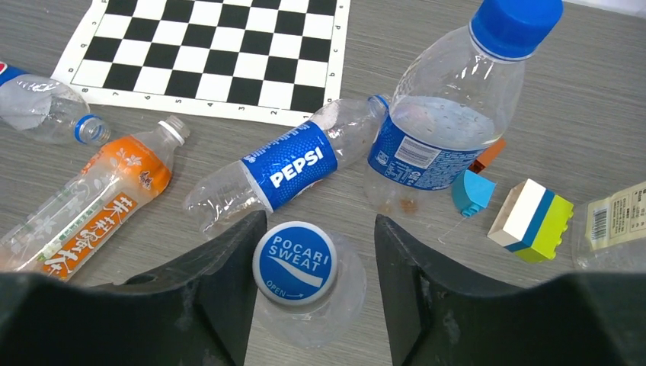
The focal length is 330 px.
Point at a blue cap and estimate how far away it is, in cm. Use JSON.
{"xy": [512, 23], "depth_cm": 12.9}
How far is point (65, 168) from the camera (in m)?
0.34
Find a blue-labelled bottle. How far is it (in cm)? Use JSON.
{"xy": [263, 179], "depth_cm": 28.5}
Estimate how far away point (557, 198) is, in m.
0.32
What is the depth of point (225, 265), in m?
0.09
